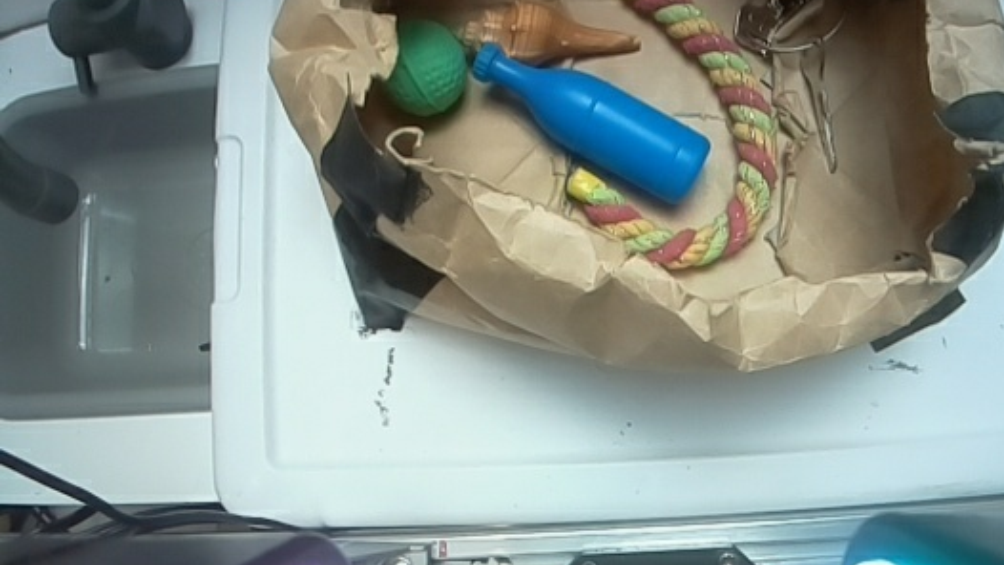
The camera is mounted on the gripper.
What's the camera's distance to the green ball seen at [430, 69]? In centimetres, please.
Along the camera's viewing axis, the green ball seen at [430, 69] is 26.9 cm out.
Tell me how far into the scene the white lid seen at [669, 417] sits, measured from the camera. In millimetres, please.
The white lid seen at [669, 417] lies at roughly 296 mm from the camera.
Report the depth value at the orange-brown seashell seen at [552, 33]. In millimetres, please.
In camera coordinates, the orange-brown seashell seen at [552, 33] has a depth of 284 mm.
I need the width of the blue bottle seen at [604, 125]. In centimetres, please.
The width of the blue bottle seen at [604, 125] is 3.4 cm.
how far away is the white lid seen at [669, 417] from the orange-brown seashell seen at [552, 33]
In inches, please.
Measured point to point, the orange-brown seashell seen at [552, 33] and the white lid seen at [669, 417] are 7.3 in apart.
